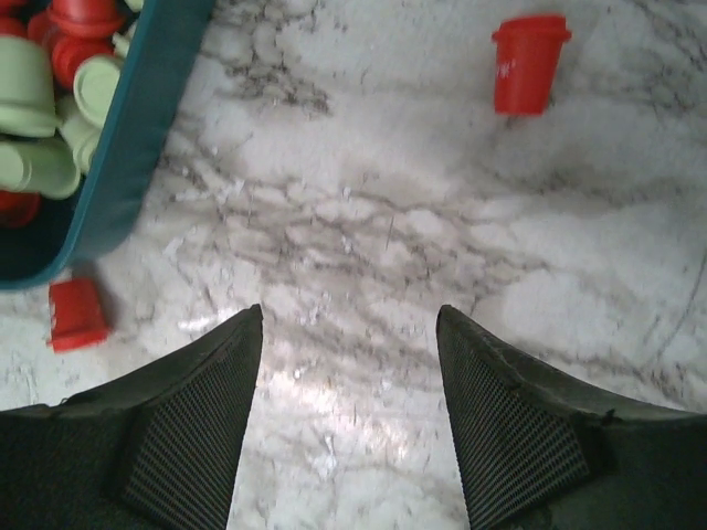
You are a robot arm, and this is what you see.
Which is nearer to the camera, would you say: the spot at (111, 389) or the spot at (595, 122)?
The spot at (111, 389)
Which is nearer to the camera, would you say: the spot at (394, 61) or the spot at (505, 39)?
The spot at (505, 39)
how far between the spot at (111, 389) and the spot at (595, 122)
Around 24.7 cm
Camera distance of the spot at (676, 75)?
Around 21.7 cm
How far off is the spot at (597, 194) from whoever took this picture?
Around 23.2 cm
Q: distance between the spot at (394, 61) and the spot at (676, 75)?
Around 14.3 cm
